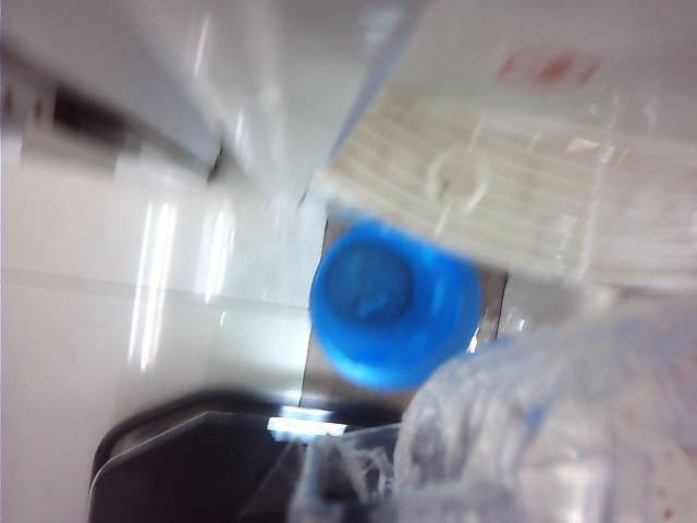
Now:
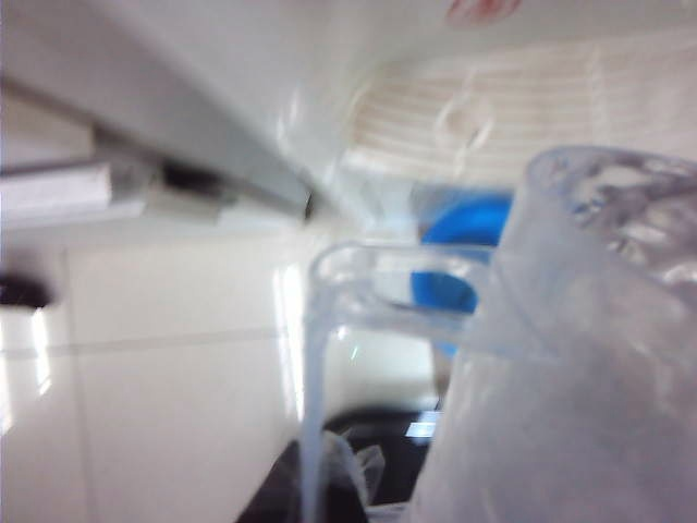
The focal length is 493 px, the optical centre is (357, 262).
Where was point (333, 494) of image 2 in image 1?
on the gripper
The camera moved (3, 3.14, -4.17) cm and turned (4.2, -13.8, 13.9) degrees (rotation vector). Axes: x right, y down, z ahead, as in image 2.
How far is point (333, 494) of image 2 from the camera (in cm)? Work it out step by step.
In image 1: it moves with the camera, so can't triangulate
Depth by eye ≈ 8.1 cm
